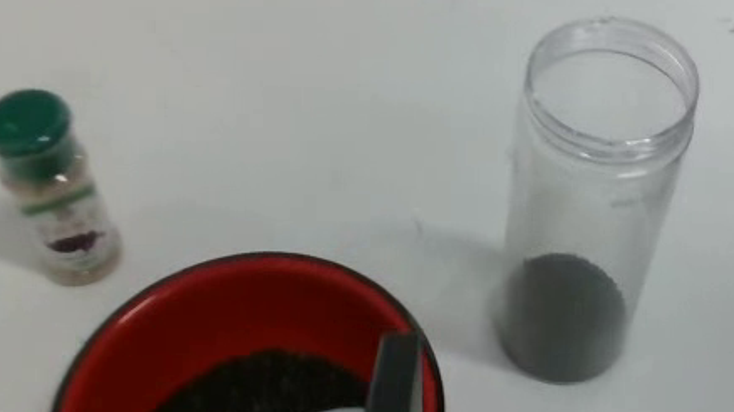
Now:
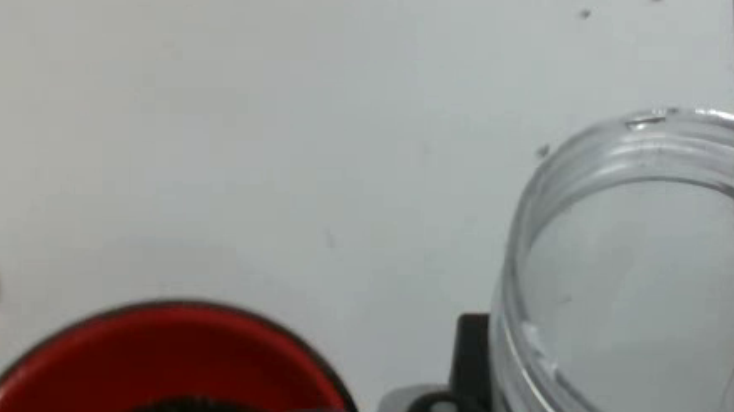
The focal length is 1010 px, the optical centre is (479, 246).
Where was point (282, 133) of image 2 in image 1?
[382, 133]
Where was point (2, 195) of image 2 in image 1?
[131, 173]
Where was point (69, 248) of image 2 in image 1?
[185, 221]
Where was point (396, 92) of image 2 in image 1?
[488, 104]
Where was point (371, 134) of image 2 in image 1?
[462, 138]
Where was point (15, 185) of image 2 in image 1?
[143, 166]
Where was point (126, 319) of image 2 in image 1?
[234, 266]
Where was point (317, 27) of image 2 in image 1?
[419, 45]
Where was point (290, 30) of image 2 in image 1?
[395, 47]
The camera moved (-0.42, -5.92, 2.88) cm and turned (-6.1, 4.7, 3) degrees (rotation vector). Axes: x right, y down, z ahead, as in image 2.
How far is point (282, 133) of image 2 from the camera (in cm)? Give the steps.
Same point in image 1: (382, 133)
Lens distortion: small
Without the rotation = (382, 133) rotated by (6.1, -4.7, -3) degrees = (286, 28)
Parallax in y = 28 - 133 = -105 px
Pixels from centre = 28 - 246 = -218 px
Depth = (focal length * move down - pixels from centre * move ahead) / parallax = (1010 * (-5.92) - (-218) * 2.88) / (-105) = (-5979.2 - (-627.84)) / (-105) = -5351.36 / (-105) = 51.0 cm
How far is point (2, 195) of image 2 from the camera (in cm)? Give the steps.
Same point in image 1: (131, 173)
Lens distortion: small
Without the rotation = (131, 173) rotated by (6.1, -4.7, -3) degrees = (24, 81)
Parallax in y = 81 - 195 = -114 px
Pixels from centre = 81 - 246 = -165 px
Depth = (focal length * move down - pixels from centre * move ahead) / parallax = (1010 * (-5.92) - (-165) * 2.88) / (-114) = (-5979.2 - (-475.2)) / (-114) = -5504 / (-114) = 48.3 cm
